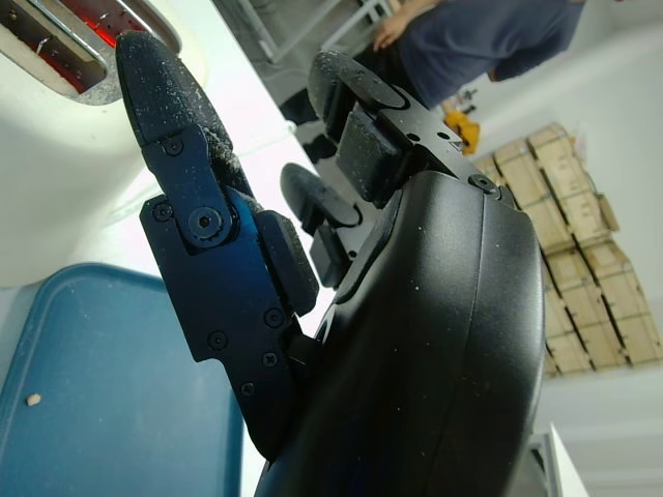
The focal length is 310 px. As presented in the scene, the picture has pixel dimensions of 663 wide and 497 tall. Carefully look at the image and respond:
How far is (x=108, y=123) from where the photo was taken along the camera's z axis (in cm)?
11.4

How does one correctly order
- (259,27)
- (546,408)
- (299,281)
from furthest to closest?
(546,408)
(259,27)
(299,281)

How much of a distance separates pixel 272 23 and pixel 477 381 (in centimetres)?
279.4

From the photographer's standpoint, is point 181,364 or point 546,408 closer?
point 181,364

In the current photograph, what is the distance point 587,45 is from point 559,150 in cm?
113.0

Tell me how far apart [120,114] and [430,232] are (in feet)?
0.40

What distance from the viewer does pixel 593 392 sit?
298.7 centimetres

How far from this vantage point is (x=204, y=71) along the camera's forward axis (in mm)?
167

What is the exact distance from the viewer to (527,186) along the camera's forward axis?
304.5cm

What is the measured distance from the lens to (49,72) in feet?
0.40

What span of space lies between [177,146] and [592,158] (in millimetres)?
3992

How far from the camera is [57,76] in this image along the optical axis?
126mm

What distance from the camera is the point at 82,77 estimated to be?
13.1 centimetres

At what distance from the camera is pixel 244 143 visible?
0.44 m

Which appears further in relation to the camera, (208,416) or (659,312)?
(659,312)

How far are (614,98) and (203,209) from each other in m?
4.21

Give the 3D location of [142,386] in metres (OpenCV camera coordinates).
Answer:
(-0.133, 0.108, 0.232)

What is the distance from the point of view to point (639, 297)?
2610 millimetres

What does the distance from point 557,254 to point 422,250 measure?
12.453 feet

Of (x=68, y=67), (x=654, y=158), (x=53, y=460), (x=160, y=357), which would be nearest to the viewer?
(x=68, y=67)

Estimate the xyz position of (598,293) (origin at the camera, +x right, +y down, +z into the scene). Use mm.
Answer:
(2468, 447, 2725)

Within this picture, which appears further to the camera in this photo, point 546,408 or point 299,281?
point 546,408

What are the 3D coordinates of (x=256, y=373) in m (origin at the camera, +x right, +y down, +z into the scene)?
(-0.014, 0.029, 0.071)
